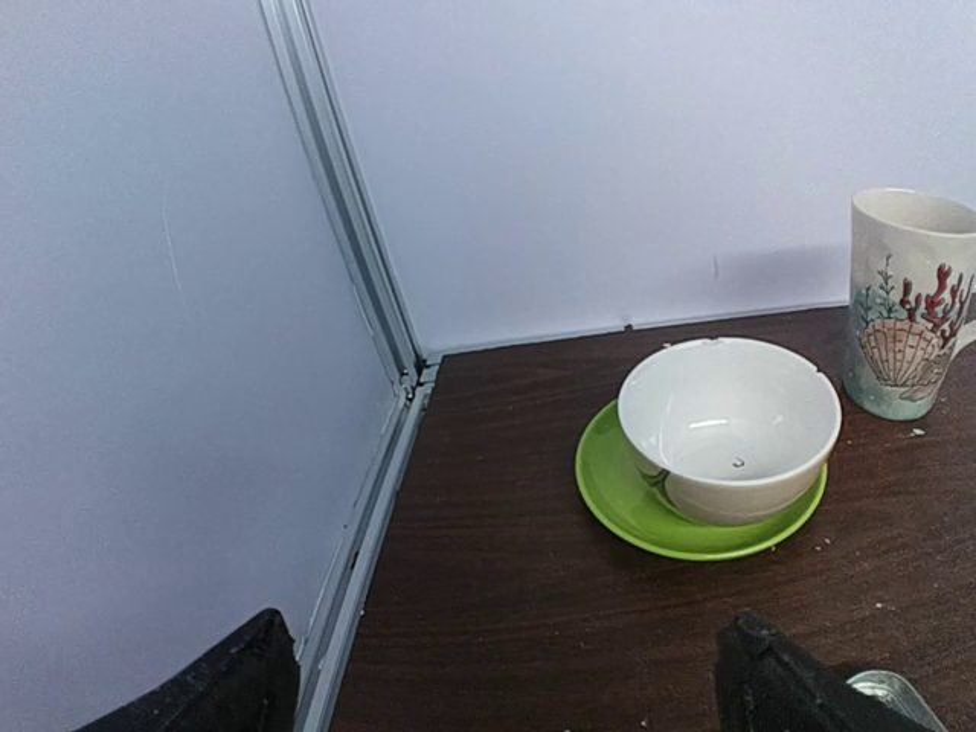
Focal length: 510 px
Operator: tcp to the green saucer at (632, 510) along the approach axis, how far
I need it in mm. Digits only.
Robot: 158
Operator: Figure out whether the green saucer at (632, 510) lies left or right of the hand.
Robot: right
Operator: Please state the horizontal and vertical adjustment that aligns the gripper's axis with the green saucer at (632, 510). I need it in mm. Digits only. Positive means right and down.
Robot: (71, 92)
